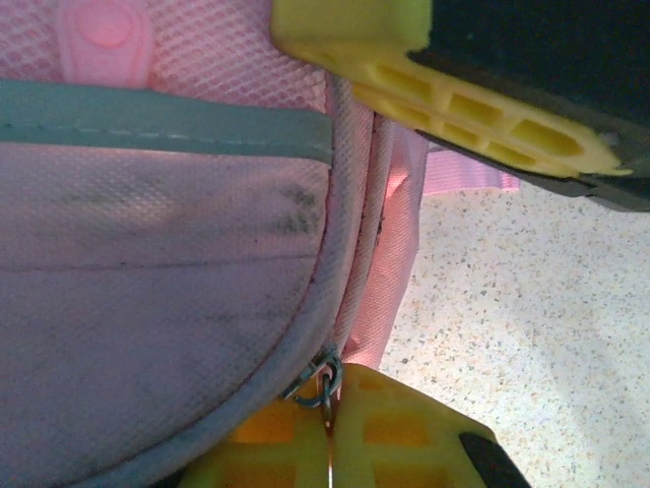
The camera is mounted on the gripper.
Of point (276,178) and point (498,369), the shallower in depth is point (276,178).
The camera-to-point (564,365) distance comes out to 11.0 inches.
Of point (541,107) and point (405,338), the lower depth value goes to point (541,107).
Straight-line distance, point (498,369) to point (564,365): 2.5 inches.
